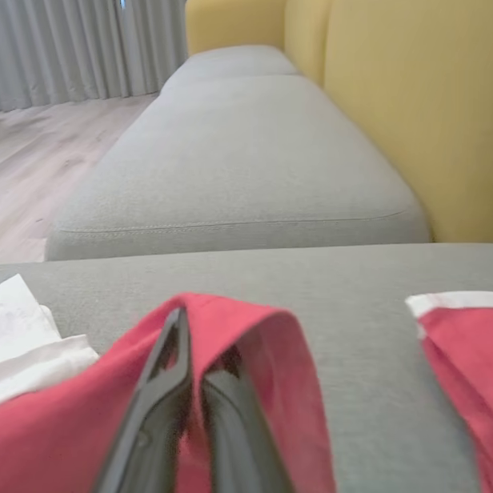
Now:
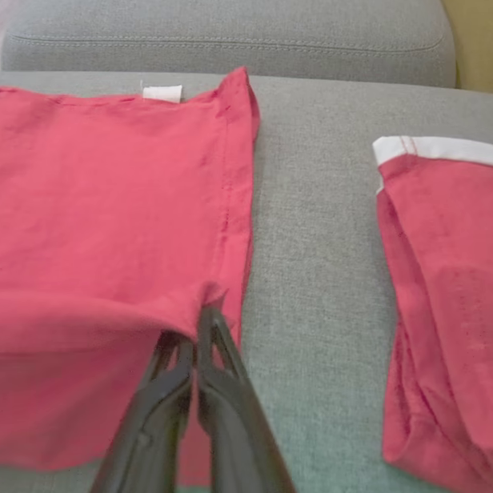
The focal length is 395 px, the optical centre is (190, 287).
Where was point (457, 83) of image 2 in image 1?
[432, 235]
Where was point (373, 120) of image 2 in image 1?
[385, 277]
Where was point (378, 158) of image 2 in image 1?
[415, 313]
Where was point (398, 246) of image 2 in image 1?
[452, 381]
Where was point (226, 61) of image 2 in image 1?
[240, 237]
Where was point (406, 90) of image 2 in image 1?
[401, 249]
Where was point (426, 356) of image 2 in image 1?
out of view
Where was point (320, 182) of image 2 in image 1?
[363, 333]
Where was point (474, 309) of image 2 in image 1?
out of view
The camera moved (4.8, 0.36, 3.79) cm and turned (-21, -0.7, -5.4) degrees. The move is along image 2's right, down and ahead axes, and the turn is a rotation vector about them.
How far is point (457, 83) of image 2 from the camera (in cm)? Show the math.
In image 1: (432, 235)
Lens distortion: too large to triangulate
Depth by eye ≈ 44.4 cm
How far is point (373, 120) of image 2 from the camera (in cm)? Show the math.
In image 1: (385, 277)
Lens distortion: small
With the camera's turn undone = (385, 277) rotated by (21, 0.7, 5.4) degrees = (413, 145)
Parallax in x = 413 - 373 = 40 px
Pixels from centre = 413 - 190 = 223 px
Depth = (focal length · move right - pixels from centre · move ahead) / parallax = (395 · 4.8 - 223 · 3.79) / 40 = (1896 - 845.17) / 40 = 1050.83 / 40 = 26.3 cm
